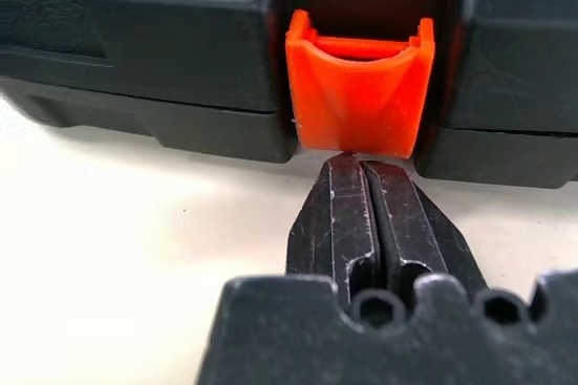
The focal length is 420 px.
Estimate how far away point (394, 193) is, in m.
0.079
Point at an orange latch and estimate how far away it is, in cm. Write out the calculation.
Position in the image: (358, 88)
Edge pixels: (290, 80), (426, 88)
Apparent size = √((426 − 290)² + (88 − 80)²) = 136 px
True size ≈ 2.7 cm
Depth = focal length × true size ÷ apparent size = 420 × 2.7 ÷ 136 = 8.3 cm
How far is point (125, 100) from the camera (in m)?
0.101
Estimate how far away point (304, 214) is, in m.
0.076
